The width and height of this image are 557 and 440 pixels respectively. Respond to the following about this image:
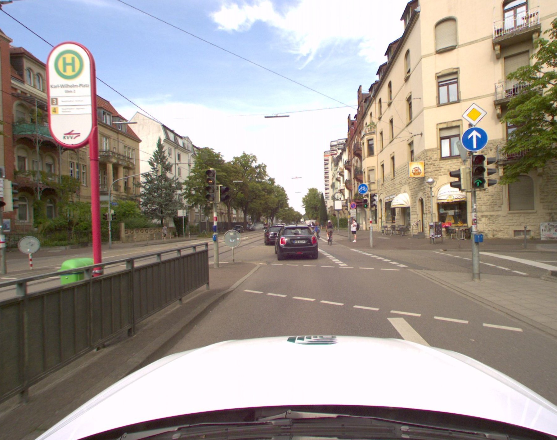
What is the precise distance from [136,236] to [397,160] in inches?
1069

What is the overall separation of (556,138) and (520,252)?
5.70 metres

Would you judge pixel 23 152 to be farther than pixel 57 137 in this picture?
Yes

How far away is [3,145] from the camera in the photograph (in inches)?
1029

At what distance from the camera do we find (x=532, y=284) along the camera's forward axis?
6213 millimetres

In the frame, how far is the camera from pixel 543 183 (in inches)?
598

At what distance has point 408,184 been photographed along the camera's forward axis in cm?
2261

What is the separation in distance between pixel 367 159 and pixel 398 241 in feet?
55.7

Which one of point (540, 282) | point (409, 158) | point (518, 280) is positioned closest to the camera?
point (540, 282)

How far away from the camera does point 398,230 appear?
77.9 ft

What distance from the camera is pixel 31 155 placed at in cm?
2868

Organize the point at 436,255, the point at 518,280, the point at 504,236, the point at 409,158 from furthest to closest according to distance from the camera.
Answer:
the point at 409,158
the point at 504,236
the point at 436,255
the point at 518,280

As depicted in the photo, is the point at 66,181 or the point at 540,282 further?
the point at 66,181

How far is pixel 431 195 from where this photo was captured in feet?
53.7

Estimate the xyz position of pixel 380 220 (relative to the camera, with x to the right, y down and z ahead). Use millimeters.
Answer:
(11477, 20, 32626)

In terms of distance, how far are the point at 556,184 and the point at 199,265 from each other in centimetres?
1887

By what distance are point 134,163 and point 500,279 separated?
45878 millimetres

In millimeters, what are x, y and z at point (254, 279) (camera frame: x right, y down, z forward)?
(-602, 1602, 8297)

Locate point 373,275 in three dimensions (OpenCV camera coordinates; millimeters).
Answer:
(2683, 1540, 8154)

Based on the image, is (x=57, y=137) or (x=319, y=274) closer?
(x=57, y=137)

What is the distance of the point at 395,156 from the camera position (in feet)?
85.4

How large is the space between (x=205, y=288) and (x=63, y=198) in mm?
28229

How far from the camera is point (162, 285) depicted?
4.79 metres
